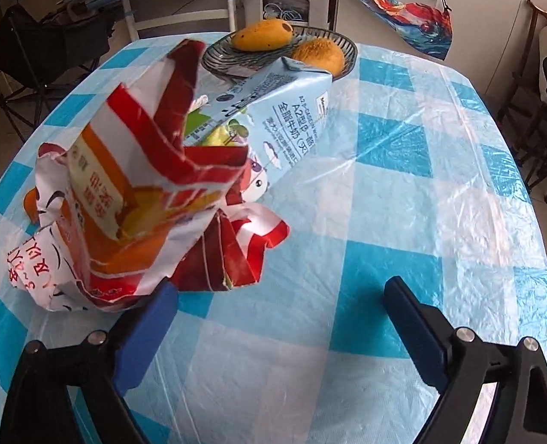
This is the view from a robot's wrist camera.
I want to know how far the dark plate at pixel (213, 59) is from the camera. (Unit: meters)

0.217 meters

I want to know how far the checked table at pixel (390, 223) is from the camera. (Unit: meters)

0.129 meters

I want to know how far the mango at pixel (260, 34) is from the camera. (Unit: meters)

0.213 meters

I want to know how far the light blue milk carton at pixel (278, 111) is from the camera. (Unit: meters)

0.128 meters

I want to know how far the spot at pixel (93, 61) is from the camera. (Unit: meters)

0.831 meters

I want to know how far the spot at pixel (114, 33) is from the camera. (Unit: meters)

0.899 meters

